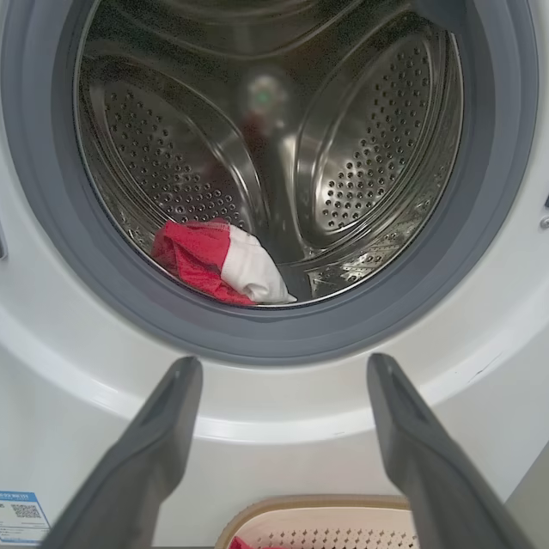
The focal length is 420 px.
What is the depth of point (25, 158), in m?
0.267
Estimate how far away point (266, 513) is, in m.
0.448
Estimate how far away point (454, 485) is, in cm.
7.0
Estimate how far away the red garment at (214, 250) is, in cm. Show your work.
Physical size ≈ 6.8 cm
Endpoints: (196, 288), (227, 223)
Size in pixels = √((227 − 196)² + (288 − 223)²) = 72 px
Depth = focal length × physical size ÷ size in pixels = 420 × 6.8 ÷ 72 = 39.7 cm
